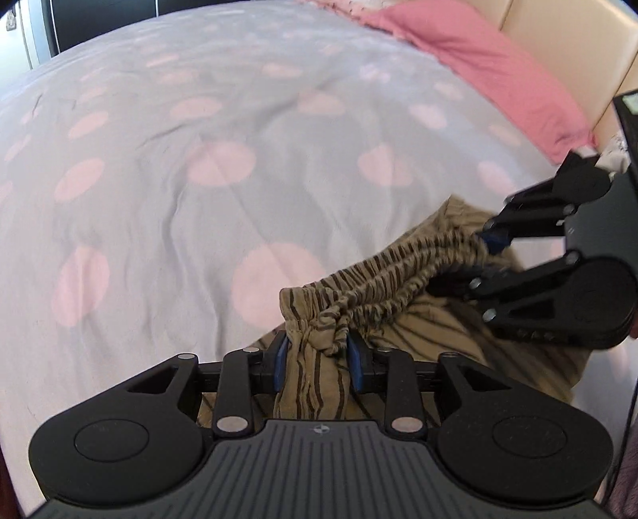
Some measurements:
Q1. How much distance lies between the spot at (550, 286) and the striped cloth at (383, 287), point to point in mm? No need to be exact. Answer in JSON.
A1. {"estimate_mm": 89}

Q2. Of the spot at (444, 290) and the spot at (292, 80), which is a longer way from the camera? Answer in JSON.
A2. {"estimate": "spot at (292, 80)"}

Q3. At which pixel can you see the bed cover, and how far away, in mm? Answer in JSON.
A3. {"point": [239, 167], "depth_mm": 269}

